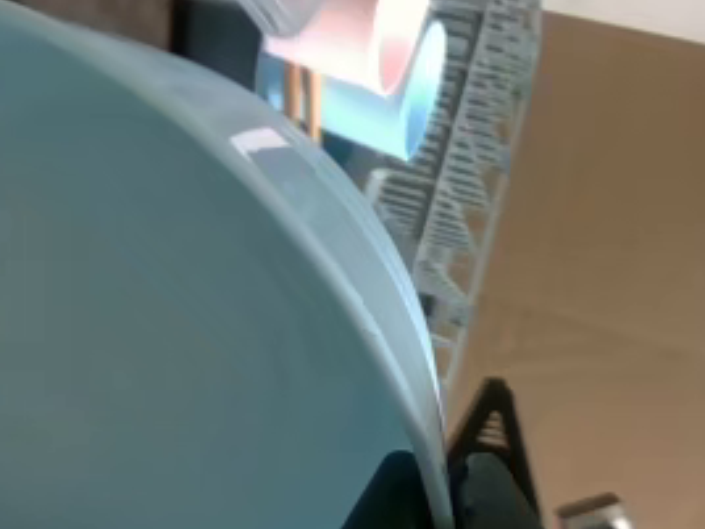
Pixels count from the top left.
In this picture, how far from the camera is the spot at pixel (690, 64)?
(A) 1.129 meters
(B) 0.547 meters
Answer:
(A) 1.129 meters
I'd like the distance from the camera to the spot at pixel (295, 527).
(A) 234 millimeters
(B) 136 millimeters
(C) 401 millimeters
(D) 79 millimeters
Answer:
(B) 136 millimeters
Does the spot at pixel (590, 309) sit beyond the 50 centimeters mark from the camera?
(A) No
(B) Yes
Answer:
(B) Yes
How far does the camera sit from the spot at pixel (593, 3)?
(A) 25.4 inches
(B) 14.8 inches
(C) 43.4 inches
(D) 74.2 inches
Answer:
(C) 43.4 inches
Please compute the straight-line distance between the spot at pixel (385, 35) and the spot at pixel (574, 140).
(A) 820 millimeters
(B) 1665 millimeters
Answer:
(A) 820 millimeters
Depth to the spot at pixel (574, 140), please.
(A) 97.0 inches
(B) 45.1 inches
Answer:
(B) 45.1 inches
